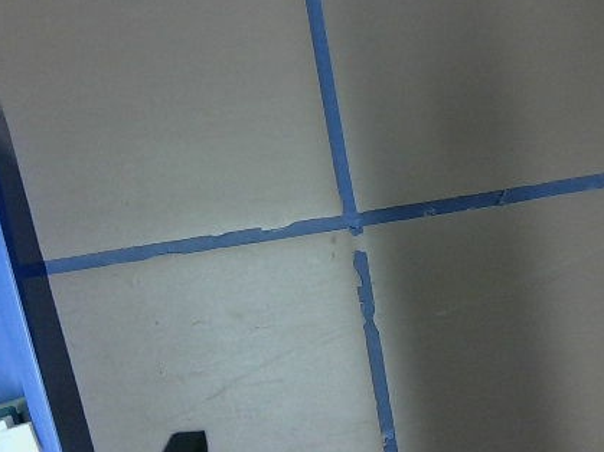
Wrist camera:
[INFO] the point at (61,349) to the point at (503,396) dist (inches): 12.4
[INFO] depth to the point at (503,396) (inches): 18.3
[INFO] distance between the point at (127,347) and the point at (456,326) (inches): 9.1
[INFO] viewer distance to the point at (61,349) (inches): 19.4
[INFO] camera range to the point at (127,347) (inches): 19.2
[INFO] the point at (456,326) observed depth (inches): 18.2
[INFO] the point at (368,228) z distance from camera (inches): 18.0
